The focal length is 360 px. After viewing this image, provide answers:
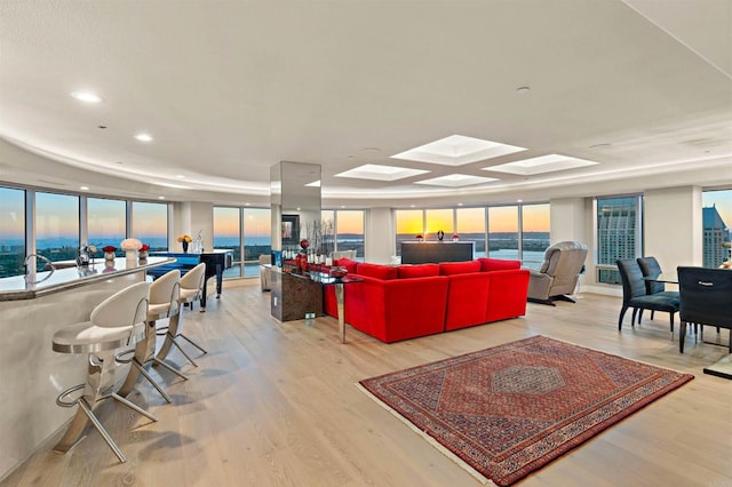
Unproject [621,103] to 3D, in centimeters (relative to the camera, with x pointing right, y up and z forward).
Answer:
(238, 130, 332)

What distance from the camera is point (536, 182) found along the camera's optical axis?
26.8ft

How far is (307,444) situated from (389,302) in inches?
86.4

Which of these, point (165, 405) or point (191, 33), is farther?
point (165, 405)

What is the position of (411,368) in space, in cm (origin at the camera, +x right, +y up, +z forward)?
(46, -127, 361)

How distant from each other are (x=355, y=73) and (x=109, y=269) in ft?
8.88

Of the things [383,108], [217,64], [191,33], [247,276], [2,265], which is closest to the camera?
[191,33]

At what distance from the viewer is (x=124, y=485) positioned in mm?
1967

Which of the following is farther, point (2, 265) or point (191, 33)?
point (2, 265)

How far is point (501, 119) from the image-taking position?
3736 millimetres

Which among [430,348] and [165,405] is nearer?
[165,405]

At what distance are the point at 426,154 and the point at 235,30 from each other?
4.08 meters

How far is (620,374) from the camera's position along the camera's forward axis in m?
3.42

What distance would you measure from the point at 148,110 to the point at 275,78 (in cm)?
152

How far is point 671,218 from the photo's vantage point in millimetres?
6812

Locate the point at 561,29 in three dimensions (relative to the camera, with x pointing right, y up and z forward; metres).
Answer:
(1.16, 1.27, 2.12)

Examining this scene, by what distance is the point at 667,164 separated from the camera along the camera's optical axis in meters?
6.21

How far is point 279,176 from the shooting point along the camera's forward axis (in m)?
5.68

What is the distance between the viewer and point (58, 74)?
262 cm

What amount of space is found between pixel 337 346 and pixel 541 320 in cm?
335

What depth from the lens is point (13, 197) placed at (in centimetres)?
581

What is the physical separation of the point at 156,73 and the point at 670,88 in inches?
162

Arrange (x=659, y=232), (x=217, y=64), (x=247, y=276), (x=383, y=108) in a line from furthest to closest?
(x=247, y=276) → (x=659, y=232) → (x=383, y=108) → (x=217, y=64)
